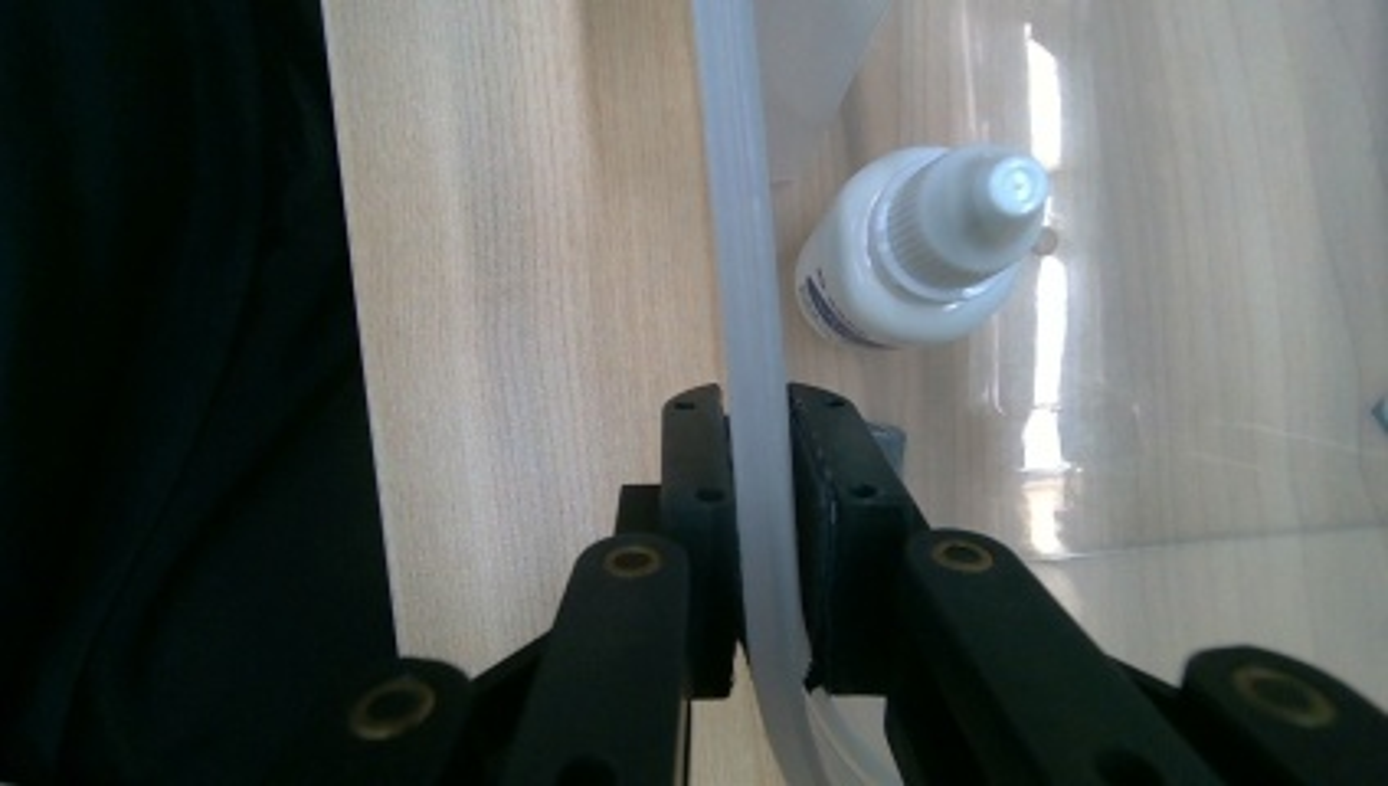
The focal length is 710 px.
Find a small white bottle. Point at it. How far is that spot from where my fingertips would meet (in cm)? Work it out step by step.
Where the fingertips would meet: at (748, 434), depth ≈ 11.2 cm
Small white bottle: at (921, 237), depth ≈ 8.9 cm
Forward = object depth - fingertip depth = 8.9 - 11.2 = -2.3 cm
Right of the fingertips ≈ 2.0 cm
Down from the fingertips ≈ -2.6 cm
Distance = √(forward² + right² + down²) = √((-2.3)² + 2.0² + (-2.6)²) = 4.0 cm
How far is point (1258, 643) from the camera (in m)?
0.166
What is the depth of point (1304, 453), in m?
0.162
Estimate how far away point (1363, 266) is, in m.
0.159
